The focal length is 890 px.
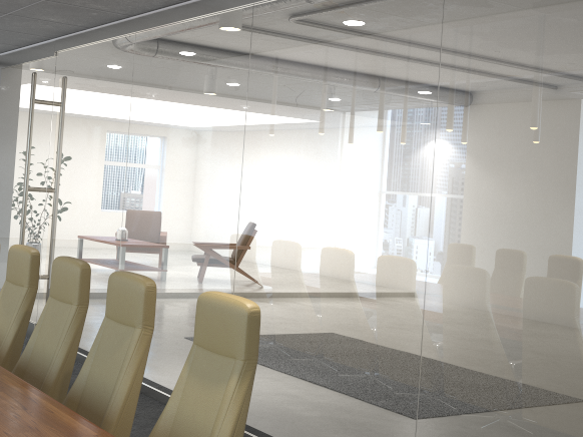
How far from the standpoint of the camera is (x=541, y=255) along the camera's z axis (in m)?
4.73

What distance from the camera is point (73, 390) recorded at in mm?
4695

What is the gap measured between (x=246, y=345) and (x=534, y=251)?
175 cm

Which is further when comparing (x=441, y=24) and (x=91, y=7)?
(x=91, y=7)

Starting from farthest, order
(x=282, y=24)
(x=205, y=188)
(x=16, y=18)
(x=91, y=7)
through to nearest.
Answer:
(x=16, y=18) → (x=91, y=7) → (x=205, y=188) → (x=282, y=24)

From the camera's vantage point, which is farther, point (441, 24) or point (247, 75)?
point (247, 75)

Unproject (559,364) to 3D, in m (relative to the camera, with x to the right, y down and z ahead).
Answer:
(1.33, 0.72, 4.63)

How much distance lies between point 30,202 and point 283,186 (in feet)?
16.6

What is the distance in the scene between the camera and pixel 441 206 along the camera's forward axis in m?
5.28

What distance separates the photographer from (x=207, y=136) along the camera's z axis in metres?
7.35

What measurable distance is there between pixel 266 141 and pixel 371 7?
1370 mm

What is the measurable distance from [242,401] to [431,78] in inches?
97.4

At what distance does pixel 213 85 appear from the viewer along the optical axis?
7.30m

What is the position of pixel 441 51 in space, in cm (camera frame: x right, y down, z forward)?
(88, -99, 532)

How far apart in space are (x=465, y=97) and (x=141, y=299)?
2.18 metres

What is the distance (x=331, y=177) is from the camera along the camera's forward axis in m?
6.07

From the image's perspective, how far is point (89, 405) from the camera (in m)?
4.56

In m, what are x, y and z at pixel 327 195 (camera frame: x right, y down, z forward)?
(0.24, -0.16, 6.10)

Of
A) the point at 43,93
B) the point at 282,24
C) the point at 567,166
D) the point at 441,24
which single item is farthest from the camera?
the point at 43,93

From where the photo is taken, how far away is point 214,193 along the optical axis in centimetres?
722

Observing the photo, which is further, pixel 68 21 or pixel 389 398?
pixel 68 21

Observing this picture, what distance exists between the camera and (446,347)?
5213 millimetres

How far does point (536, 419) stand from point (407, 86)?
207 cm
